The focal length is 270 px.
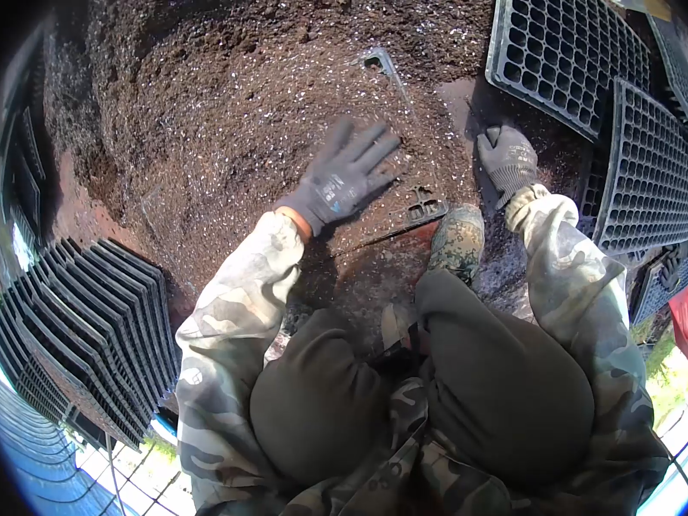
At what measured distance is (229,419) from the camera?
181 millimetres

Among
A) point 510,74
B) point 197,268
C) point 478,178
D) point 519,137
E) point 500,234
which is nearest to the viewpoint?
point 510,74

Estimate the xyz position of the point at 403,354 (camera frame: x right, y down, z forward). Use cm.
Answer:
(9.4, 15.4, 39.6)

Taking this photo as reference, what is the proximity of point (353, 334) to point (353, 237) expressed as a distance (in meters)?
0.272

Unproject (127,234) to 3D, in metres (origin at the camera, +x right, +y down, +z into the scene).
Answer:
(-0.573, -0.063, 0.520)

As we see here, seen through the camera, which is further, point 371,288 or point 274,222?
point 371,288

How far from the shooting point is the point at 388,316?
0.488 metres

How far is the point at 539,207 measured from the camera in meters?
0.251

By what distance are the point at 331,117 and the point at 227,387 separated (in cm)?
32.9

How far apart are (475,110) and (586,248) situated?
266 mm

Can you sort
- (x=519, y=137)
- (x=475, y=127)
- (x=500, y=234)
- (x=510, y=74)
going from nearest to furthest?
1. (x=510, y=74)
2. (x=519, y=137)
3. (x=475, y=127)
4. (x=500, y=234)

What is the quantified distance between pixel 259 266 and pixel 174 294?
0.470 meters

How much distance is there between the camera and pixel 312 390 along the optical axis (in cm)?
19.2

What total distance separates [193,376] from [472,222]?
0.435 m

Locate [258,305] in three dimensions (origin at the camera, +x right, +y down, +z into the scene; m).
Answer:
(-0.095, 0.052, 0.279)

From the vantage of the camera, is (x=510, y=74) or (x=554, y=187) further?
(x=554, y=187)

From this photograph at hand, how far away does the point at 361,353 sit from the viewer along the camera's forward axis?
624mm

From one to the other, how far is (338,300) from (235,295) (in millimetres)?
310

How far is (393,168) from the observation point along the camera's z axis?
332mm

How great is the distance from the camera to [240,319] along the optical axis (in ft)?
0.875

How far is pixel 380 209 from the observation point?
1.284 feet

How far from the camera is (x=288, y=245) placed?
314 mm

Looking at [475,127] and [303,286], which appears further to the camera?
[303,286]
